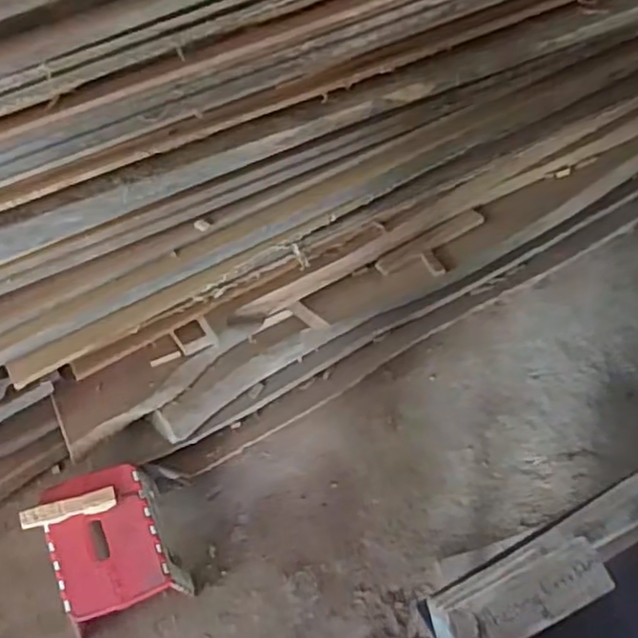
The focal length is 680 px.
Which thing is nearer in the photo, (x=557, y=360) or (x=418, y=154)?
(x=418, y=154)

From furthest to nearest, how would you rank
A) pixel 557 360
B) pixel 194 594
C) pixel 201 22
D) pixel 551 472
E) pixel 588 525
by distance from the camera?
1. pixel 557 360
2. pixel 551 472
3. pixel 194 594
4. pixel 201 22
5. pixel 588 525

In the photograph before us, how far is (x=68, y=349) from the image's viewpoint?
1339mm

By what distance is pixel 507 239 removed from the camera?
167.6 centimetres

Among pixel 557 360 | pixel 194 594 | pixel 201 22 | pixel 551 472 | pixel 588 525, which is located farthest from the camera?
pixel 557 360

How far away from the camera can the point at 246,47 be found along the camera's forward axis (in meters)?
1.321

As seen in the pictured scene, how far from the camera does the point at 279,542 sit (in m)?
1.476

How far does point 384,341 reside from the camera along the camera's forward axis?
1.626 meters

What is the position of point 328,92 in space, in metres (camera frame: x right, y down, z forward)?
(0.010, -0.432, 1.397)

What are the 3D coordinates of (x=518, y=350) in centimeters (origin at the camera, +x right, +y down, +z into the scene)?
(49.0, 9.3, 176.0)

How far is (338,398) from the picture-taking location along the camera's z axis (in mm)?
1599

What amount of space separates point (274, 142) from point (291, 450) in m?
0.674

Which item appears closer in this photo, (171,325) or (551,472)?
(171,325)

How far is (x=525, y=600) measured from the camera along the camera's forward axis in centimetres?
71.0

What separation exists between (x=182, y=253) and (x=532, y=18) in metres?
0.875

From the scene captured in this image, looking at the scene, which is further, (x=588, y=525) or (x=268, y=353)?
(x=268, y=353)

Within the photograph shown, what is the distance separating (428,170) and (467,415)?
575 mm

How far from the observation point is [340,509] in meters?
1.537

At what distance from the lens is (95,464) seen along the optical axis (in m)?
1.433

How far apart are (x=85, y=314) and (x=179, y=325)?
0.191 m

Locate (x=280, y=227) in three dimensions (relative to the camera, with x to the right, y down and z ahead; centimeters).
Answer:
(-8.6, -18.0, 143.2)

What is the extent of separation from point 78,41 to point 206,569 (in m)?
1.070

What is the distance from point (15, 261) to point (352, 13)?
2.633 ft
